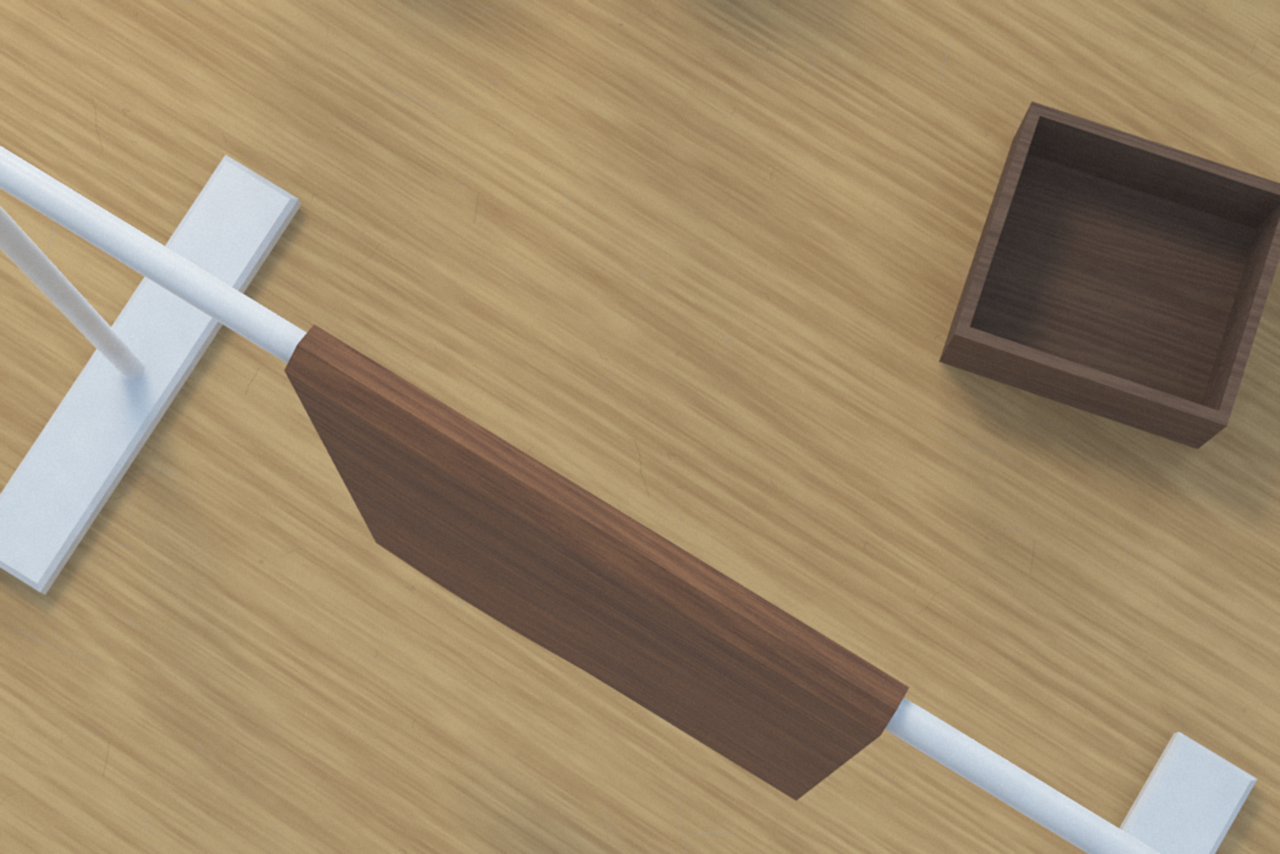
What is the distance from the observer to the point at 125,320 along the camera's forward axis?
916mm

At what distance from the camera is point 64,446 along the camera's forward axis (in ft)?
2.98

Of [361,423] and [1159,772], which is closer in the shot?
[361,423]

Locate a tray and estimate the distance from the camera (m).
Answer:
(1119, 277), 0.929 m

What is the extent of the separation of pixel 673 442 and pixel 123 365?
0.19 metres

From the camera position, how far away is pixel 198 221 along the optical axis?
3.027 ft

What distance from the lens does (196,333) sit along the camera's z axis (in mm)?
916

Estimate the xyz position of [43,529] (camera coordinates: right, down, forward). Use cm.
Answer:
(-20.1, 3.4, 90.4)

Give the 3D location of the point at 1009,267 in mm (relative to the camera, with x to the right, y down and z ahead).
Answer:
(128, -55, 930)

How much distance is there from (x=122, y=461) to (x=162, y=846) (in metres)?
0.13

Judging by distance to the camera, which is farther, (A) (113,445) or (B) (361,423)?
(A) (113,445)

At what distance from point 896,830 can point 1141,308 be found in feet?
0.65

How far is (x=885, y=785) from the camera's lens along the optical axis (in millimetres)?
902

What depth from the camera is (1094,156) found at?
3.006 ft

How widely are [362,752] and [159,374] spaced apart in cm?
14.6

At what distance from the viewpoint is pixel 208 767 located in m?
0.90

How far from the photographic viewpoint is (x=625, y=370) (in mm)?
926
